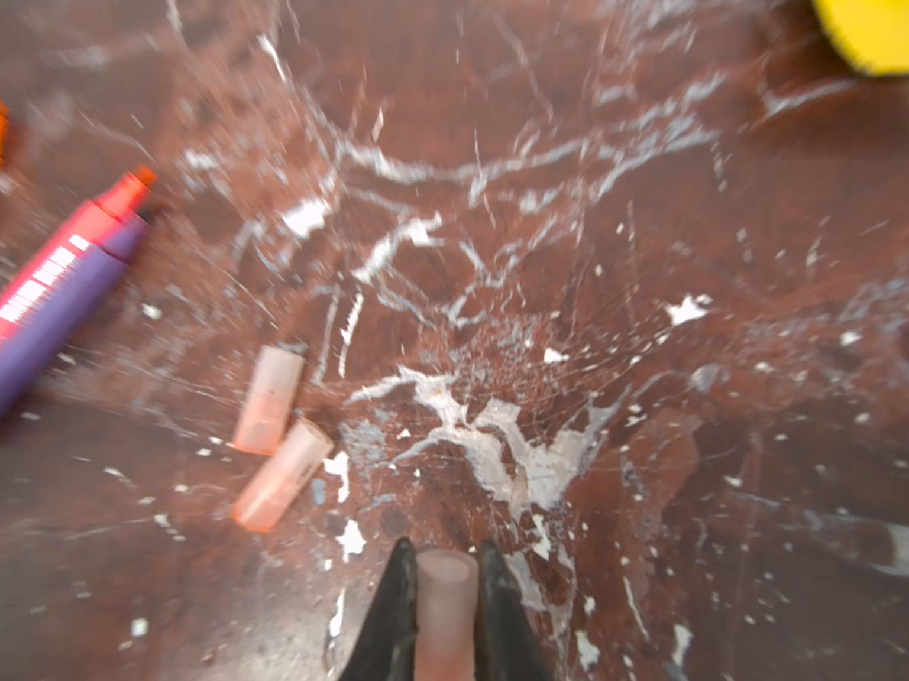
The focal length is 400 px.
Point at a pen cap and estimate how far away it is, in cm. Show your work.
Pixel: (283, 475)
Opposite edges: (244, 526), (318, 429)
Span in pixels = √((318 - 244)² + (526 - 429)²) = 122 px
True span ≈ 4.1 cm
Distance = focal length × true span / span in pixels = 400 × 4.1 / 122 = 13.4 cm
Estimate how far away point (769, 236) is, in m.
0.148
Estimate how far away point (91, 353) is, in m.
0.175
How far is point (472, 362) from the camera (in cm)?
15.1
